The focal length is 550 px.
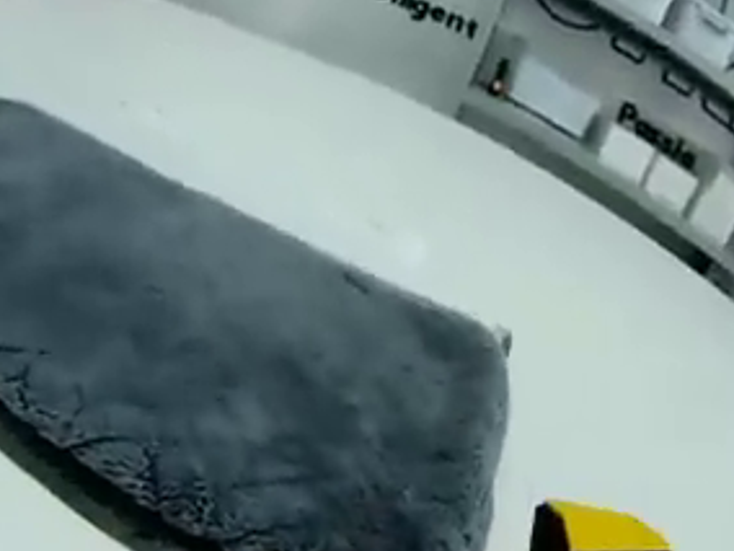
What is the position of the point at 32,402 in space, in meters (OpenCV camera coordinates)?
(-0.098, 0.040, 0.139)

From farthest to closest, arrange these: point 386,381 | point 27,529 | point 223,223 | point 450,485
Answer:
point 223,223 → point 386,381 → point 450,485 → point 27,529

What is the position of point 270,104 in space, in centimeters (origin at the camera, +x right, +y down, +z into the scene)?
(-9.8, -18.3, 56.0)

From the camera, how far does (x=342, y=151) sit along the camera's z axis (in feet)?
1.725

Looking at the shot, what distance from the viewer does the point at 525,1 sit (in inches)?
87.45

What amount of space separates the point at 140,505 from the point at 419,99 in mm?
2541

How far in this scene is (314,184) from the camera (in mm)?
420

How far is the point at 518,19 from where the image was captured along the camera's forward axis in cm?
226.5

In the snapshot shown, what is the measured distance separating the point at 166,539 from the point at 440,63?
8.347 feet

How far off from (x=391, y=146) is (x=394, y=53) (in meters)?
2.039

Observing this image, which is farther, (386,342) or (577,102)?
(577,102)

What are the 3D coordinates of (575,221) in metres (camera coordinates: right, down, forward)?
(0.293, -0.070, 0.722)

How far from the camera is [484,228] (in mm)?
513

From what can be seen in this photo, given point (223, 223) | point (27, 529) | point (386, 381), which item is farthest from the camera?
point (223, 223)

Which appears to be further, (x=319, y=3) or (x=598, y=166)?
(x=319, y=3)

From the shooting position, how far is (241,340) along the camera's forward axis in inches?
7.73

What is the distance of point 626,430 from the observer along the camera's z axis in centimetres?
32.8

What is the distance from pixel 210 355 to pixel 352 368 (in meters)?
0.055

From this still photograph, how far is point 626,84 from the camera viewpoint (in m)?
2.259

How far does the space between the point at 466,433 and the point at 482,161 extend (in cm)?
60.9

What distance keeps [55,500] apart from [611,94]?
2.667 m

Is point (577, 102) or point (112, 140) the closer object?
point (112, 140)

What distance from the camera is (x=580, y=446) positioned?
29.0 centimetres
